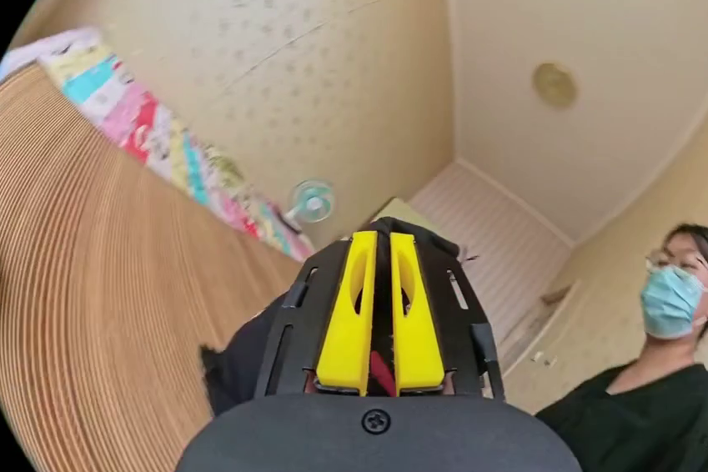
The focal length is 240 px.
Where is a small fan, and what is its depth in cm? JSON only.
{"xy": [313, 201], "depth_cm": 183.4}
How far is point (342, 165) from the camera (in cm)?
216.3
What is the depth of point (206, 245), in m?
0.626
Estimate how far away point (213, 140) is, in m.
1.236
